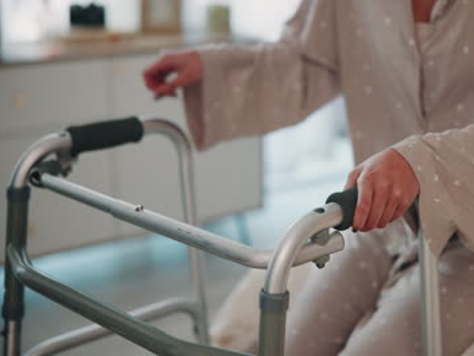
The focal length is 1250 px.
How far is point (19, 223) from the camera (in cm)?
194.4
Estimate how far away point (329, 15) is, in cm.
224.0
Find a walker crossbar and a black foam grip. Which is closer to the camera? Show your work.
Walker crossbar: at (182, 229), depth ≈ 165.7 cm
Black foam grip: at (104, 134), depth ≈ 201.3 cm
Depths: 165.7 < 201.3
Answer: walker crossbar
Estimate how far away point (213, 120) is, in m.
2.208
